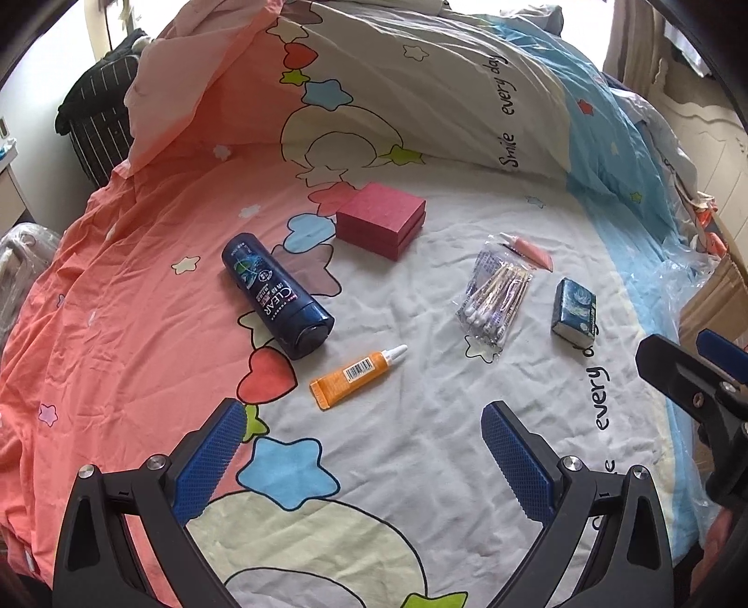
| nearer to lens (the dark blue tube / the red box) | the dark blue tube |
| grip width for the red box | 7 cm |
| breadth of the dark blue tube | 4 cm |
| camera-to-blue starry tissue pack distance | 21 cm |
